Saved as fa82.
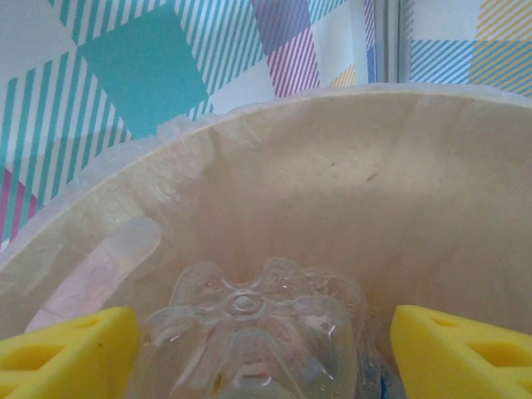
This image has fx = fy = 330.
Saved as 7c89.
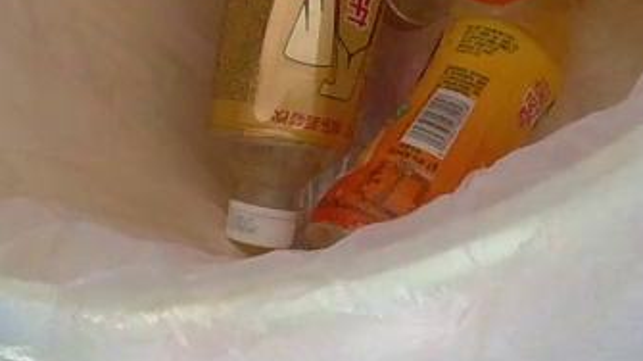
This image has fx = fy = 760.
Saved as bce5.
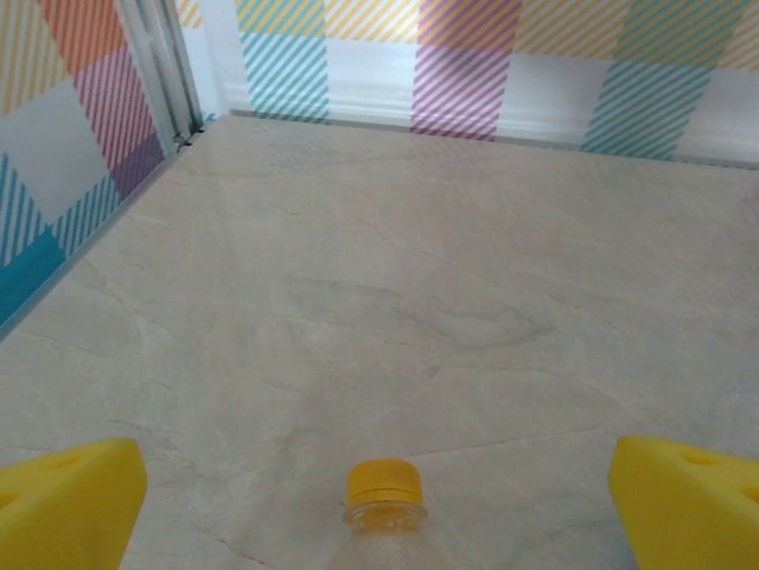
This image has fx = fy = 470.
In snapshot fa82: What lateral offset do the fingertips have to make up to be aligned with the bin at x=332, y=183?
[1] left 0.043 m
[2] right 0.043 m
2
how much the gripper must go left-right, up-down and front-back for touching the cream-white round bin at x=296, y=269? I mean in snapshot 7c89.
Left 0.005 m / up 0.013 m / forward 0.001 m
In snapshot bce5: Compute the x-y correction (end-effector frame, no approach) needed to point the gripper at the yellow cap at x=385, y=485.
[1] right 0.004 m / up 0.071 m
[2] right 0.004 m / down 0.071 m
2
